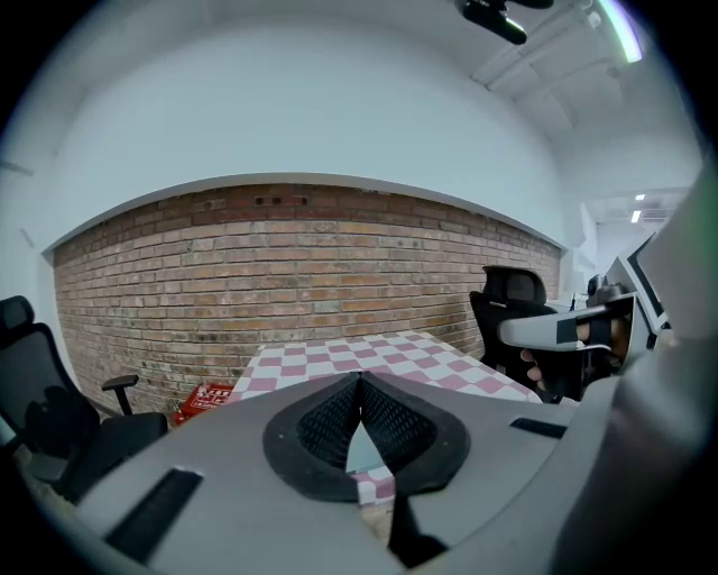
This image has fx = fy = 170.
<question>The surface at (x=330, y=349) from the surface at (x=384, y=321), distance?
[1] 19.1 in [2] 11.6 in</question>
<answer>2</answer>
<question>Calculate the distance from the surface at (x=275, y=215) to the surface at (x=351, y=281).
[1] 9.5 in [2] 17.1 in</question>
<answer>2</answer>
<question>Of the surface at (x=329, y=416) and the surface at (x=384, y=321), which one is farther from the camera?
[1] the surface at (x=384, y=321) [2] the surface at (x=329, y=416)</question>
<answer>1</answer>
<question>Kindly provide the distance between the surface at (x=329, y=416) and the surface at (x=226, y=198).
[1] 137.8 in [2] 17.0 in [3] 34.2 in [4] 68.7 in</question>
<answer>3</answer>
<question>How much distance separates the camera from the surface at (x=351, y=281)?
[1] 53.3 in [2] 29.4 in</question>
<answer>2</answer>
<question>I want to know how far the surface at (x=275, y=215) is from the camera.
[1] 25.0 in [2] 38.9 in</question>
<answer>1</answer>
<question>From where this photo was taken, how far away is the surface at (x=471, y=346)?
[1] 39.4 in [2] 79.8 in</question>
<answer>1</answer>
